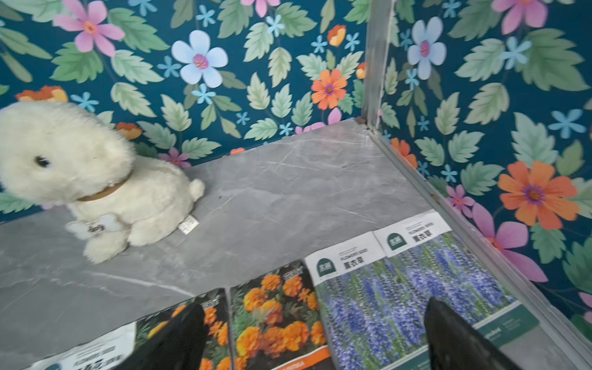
What's the depth to the spot at [311, 290]?

about 30.4 centimetres

Find the distance between the spot at [181, 45] and the camera.

about 39.3 centimetres

Find the depth of the spot at [217, 78].

about 44.1 centimetres

Say the depth of the spot at [195, 8].

about 36.8 centimetres

dist the spot at [217, 78] to the spot at [197, 213]?

about 24.0 centimetres

What's the depth of the spot at [53, 305] in this frame?

about 34.6 centimetres

Between the spot at [197, 213] and the spot at [393, 125], which is further from where the shot was taken?

the spot at [393, 125]

What is the direct line distance between the spot at [181, 45] and the spot at [393, 125]?

about 44.7 centimetres

